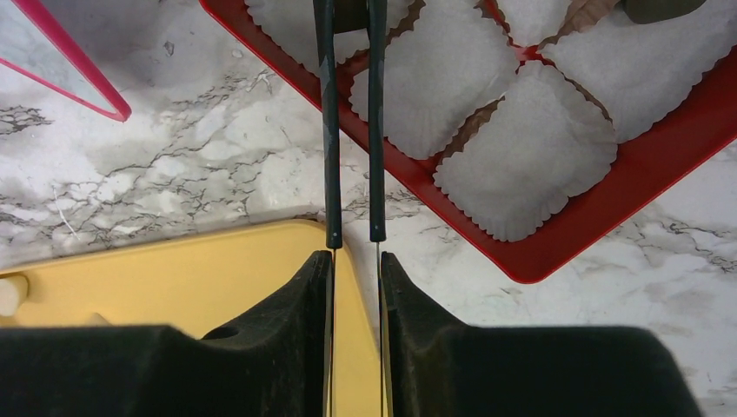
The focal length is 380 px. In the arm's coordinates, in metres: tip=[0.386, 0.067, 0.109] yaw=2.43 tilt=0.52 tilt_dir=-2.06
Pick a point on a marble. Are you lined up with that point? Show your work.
Marble: pixel (208, 165)
Spot straight below the gripper: (381, 187)
Offset right in the picture ≈ -0.113 m
Offset up in the picture ≈ 0.012 m
Picture right, in the arm's axes = (cos(yaw), sin(yaw)) = (cos(2.43), sin(2.43)) = (-0.757, 0.653)
Picture up, in the arm's axes = (-sin(yaw), cos(yaw)) = (-0.653, -0.757)
Move = offset right · picture right + offset up · picture up = -0.113 · (-0.757, 0.653) + 0.012 · (-0.653, -0.757) = (0.078, -0.083) m
New position = tip + move = (0.386, 0.067) + (0.078, -0.083) = (0.464, -0.016) m
Distance to move = √(0.078² + (-0.083)²) = 0.114 m
Lined up (within 0.02 m)? 0.114 ≥ 0.02, so no
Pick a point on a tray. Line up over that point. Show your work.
Tray: pixel (659, 156)
Spot straight below the gripper: (381, 187)
Offset right in the picture ≈ 0.131 m
Offset up in the picture ≈ 0.032 m
Picture right, in the arm's axes = (cos(yaw), sin(yaw)) = (cos(2.43), sin(2.43)) = (-0.757, 0.653)
Picture up, in the arm's axes = (-sin(yaw), cos(yaw)) = (-0.653, -0.757)
Move = offset right · picture right + offset up · picture up = 0.131 · (-0.757, 0.653) + 0.032 · (-0.653, -0.757) = (-0.120, 0.061) m
New position = tip + move = (0.386, 0.067) + (-0.120, 0.061) = (0.266, 0.128) m
Distance to move = √((-0.120)² + 0.061²) = 0.135 m
Lined up before the move (within 0.02 m)? 0.135 ≥ 0.02, so no
